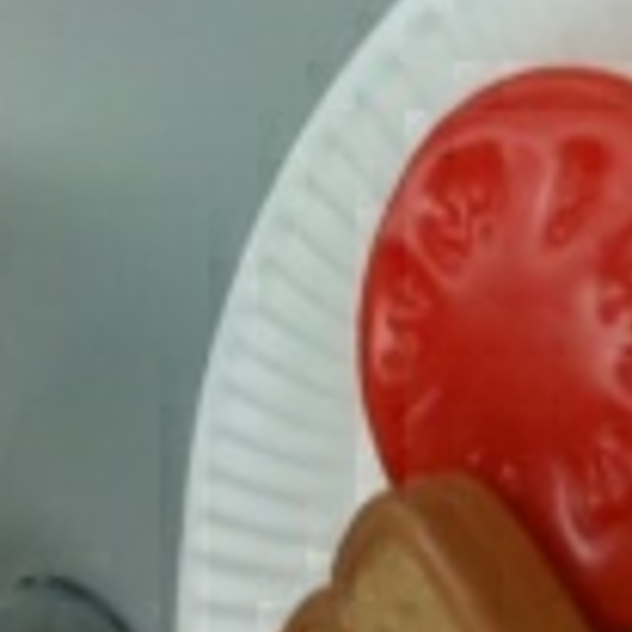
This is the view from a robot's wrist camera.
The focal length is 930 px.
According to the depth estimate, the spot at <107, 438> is 0.272 m from the camera.
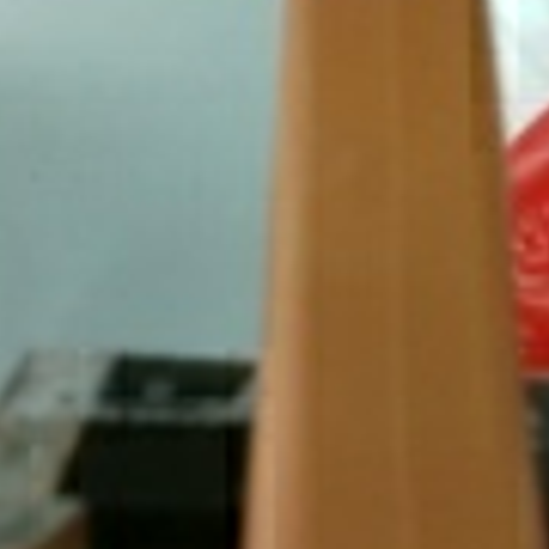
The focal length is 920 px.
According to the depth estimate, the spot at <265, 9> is 0.229 m from the camera.
